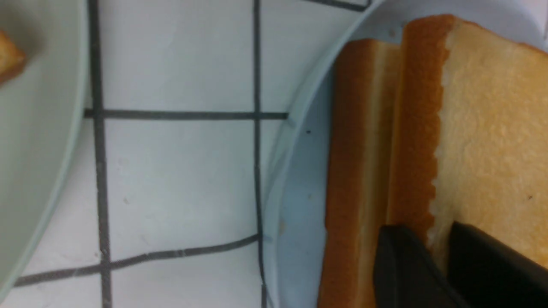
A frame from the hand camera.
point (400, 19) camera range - 154 mm.
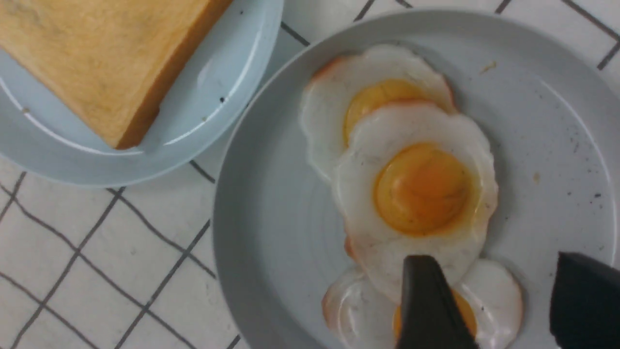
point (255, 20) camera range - 205 mm.
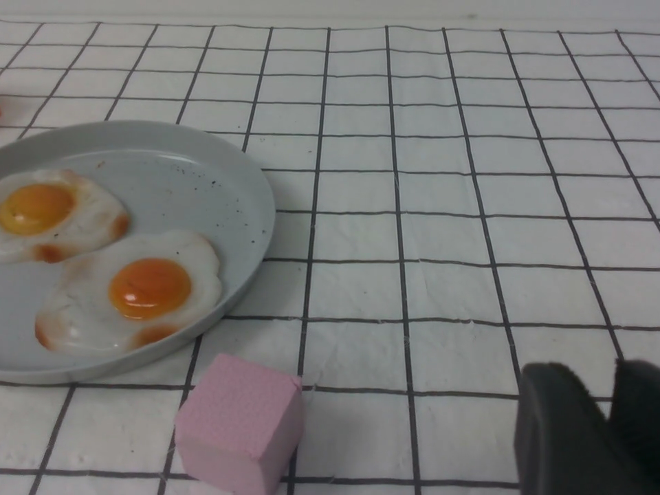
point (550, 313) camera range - 294 mm.
